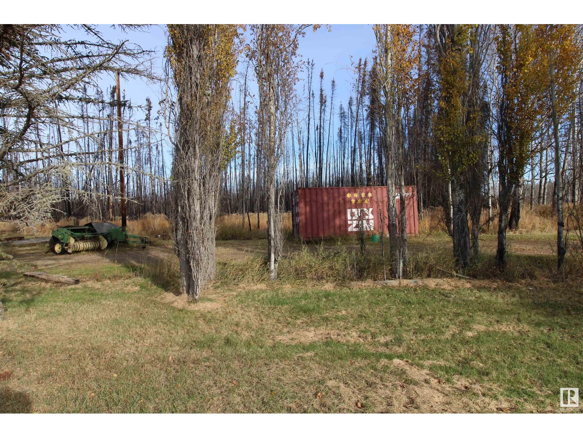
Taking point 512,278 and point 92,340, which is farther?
point 512,278

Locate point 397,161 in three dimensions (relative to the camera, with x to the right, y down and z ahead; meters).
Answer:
(2.28, -1.23, 7.70)

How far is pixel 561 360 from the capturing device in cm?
423

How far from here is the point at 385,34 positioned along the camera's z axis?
7578 millimetres

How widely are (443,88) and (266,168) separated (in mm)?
4251

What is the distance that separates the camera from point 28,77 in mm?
5031

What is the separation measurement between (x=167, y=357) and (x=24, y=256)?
1117cm

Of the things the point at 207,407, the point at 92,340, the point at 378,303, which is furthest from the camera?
the point at 378,303

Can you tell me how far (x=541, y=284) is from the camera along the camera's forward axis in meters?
7.25

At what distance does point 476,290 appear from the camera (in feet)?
22.9

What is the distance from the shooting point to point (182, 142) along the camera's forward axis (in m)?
6.76

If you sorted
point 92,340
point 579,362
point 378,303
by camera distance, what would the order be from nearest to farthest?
point 579,362, point 92,340, point 378,303

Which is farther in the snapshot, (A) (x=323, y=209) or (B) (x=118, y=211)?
(B) (x=118, y=211)

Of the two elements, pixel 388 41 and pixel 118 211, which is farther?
pixel 118 211

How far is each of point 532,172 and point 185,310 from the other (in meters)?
8.25

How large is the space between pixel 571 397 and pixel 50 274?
33.8 feet

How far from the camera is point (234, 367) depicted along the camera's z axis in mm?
4102

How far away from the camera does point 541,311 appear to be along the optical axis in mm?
5910

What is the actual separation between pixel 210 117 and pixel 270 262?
136 inches

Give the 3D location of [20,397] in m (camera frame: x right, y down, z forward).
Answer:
(-2.68, 1.76, 3.54)

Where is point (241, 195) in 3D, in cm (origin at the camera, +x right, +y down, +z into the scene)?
(-468, -225, 3372)

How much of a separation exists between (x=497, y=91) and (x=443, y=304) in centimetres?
489

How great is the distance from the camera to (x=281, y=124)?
834cm
